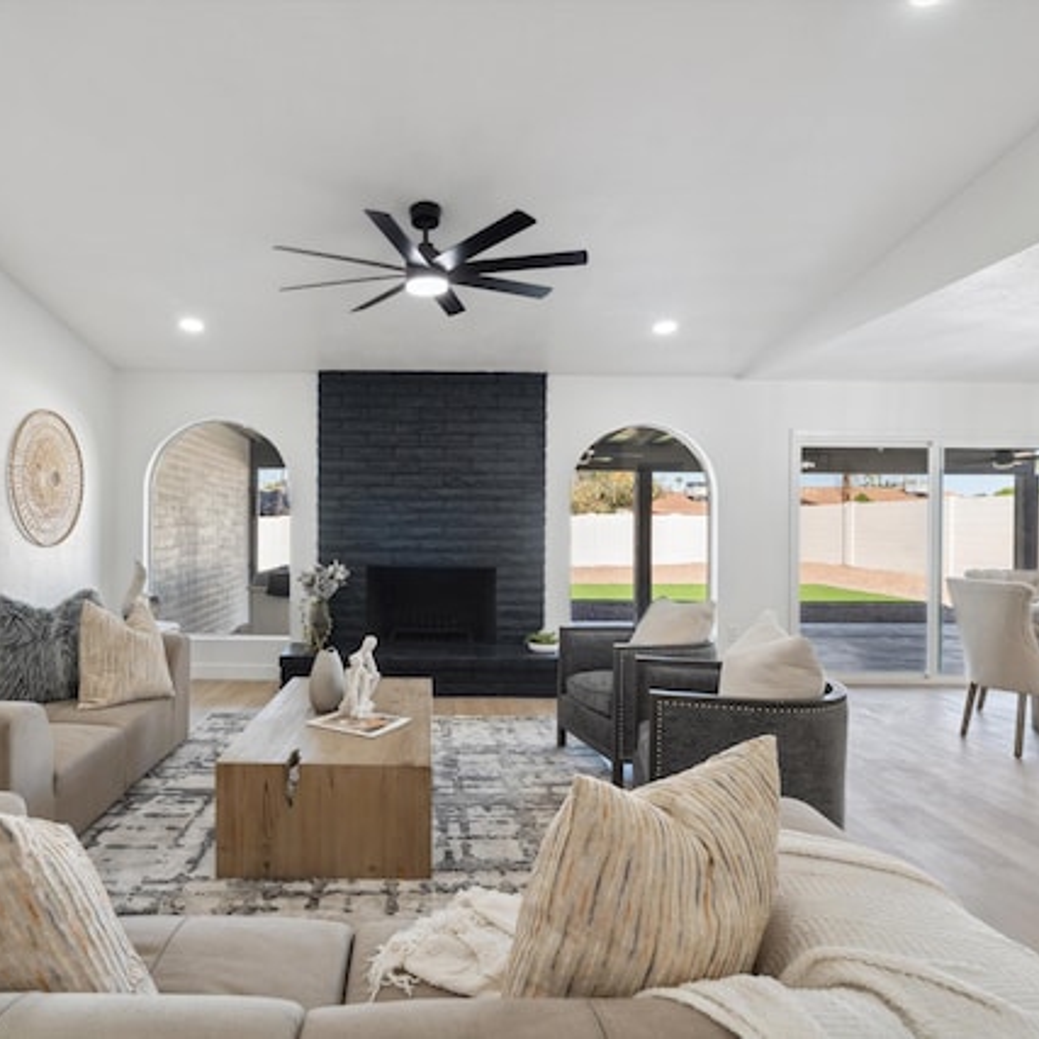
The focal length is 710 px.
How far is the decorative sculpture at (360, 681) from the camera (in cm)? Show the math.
Edge pixels: (369, 635), (356, 718)
Physical span: about 36.4 cm
Span in pixels = sqrt((369 - 356)^2 + (718 - 635)^2) = 84 px
Depth = focal length * physical span / span in pixels = 710 * 36.4 / 84 = 307.7 cm
